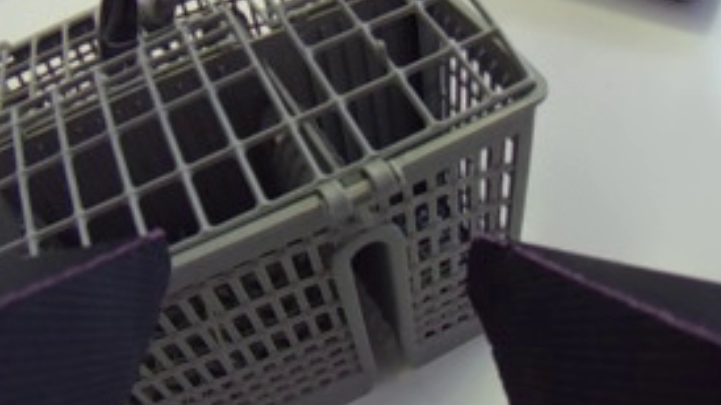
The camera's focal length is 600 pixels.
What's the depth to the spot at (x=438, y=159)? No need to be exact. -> 6in
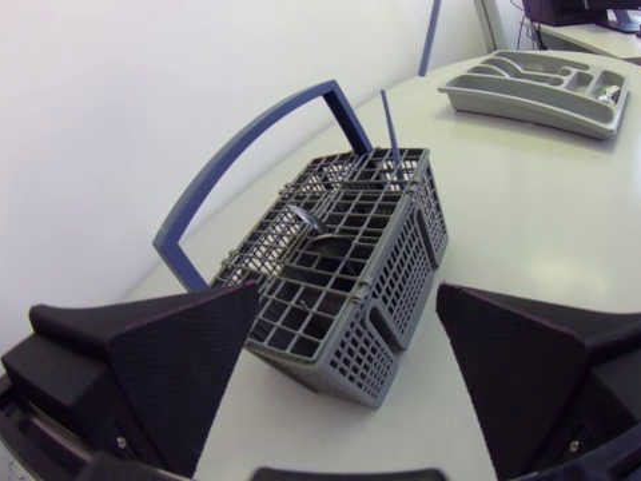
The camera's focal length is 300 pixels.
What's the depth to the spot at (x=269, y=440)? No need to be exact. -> 10in
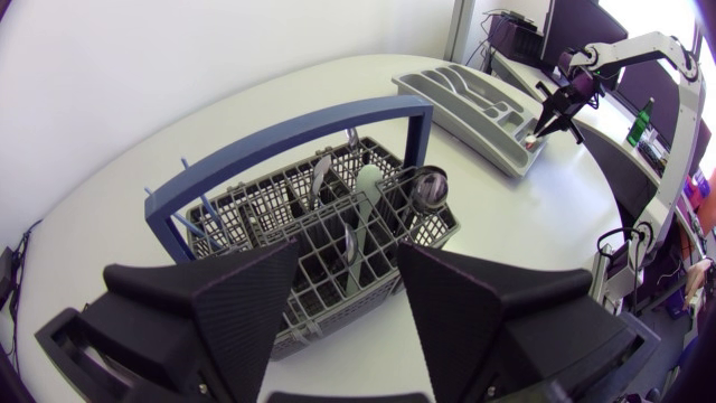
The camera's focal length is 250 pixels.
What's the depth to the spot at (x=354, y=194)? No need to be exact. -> 8in
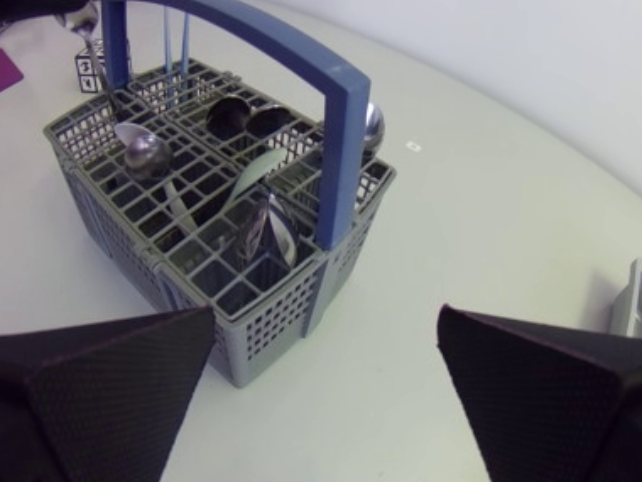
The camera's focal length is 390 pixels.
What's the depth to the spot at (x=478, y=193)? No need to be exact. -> 17in
